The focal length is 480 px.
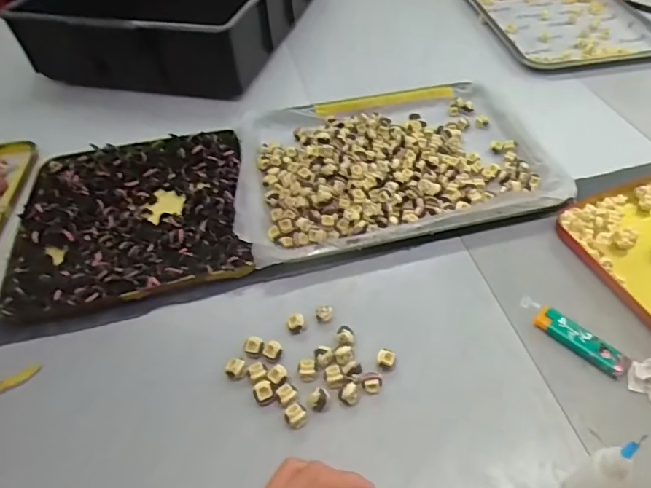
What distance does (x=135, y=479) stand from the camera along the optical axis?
397 millimetres

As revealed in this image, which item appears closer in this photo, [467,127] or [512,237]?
[512,237]

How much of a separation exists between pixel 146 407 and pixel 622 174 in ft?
1.818

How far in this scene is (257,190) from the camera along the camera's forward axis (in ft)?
1.765

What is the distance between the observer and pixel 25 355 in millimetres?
454

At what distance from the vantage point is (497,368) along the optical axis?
0.397 metres

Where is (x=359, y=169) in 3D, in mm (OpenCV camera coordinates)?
(38, -80, 509)

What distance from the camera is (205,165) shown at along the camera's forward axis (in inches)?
23.07

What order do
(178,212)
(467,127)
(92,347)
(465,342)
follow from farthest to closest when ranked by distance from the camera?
(467,127)
(178,212)
(92,347)
(465,342)

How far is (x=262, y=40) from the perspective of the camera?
2.388 feet

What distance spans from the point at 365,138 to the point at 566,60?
39.1cm

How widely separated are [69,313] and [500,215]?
1.394 ft

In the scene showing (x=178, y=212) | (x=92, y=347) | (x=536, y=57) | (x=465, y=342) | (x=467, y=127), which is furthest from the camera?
(x=536, y=57)

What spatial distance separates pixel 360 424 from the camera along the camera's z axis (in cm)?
37.9

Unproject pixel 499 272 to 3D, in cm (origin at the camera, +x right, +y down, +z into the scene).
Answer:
(17.3, 2.8, 46.2)

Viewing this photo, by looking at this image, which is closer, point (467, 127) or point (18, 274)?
point (18, 274)

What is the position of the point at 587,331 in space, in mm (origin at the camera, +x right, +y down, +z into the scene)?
(228, 76, 397)

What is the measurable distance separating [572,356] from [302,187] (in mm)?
309

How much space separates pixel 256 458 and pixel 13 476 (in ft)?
0.612

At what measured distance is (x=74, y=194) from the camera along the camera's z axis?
53.1 cm

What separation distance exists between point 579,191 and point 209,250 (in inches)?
15.82

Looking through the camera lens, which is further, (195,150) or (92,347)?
(195,150)

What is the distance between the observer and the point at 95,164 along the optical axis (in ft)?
1.851
